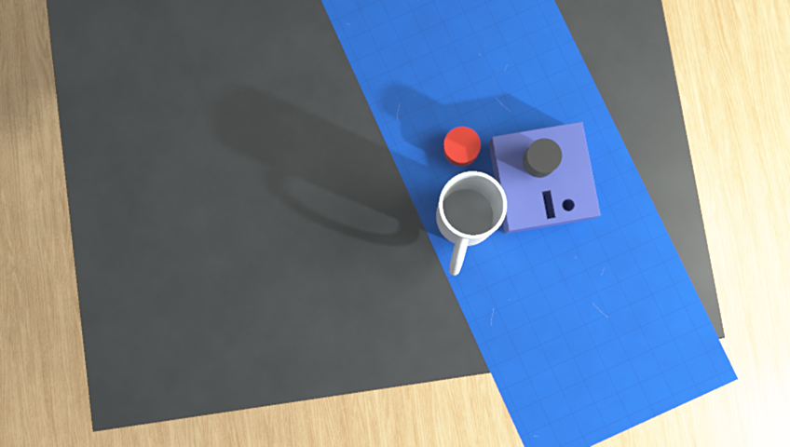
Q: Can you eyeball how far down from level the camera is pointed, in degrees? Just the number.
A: 84
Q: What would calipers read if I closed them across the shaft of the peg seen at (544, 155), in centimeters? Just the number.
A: 3.6
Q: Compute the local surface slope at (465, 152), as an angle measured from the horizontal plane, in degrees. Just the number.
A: 0
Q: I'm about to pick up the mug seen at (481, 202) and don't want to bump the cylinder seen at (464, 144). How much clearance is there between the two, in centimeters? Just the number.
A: 2.4
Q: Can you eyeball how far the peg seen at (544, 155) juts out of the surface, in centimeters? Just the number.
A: 3.4
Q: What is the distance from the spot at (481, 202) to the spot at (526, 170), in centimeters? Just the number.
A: 6.7
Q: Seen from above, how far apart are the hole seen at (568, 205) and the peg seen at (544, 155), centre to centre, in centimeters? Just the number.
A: 5.6
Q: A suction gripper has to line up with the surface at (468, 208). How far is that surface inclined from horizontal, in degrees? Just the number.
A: 0
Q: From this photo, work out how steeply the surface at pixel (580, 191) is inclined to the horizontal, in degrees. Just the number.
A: 0
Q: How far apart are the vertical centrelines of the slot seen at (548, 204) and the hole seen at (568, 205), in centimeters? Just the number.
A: 2.1
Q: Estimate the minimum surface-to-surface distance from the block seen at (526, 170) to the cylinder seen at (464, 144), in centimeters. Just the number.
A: 1.2
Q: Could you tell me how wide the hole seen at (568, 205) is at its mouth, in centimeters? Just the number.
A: 1.4
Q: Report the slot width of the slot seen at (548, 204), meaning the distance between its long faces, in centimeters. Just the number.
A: 0.9
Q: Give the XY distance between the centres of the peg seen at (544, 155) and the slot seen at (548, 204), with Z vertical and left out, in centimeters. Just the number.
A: 4.8
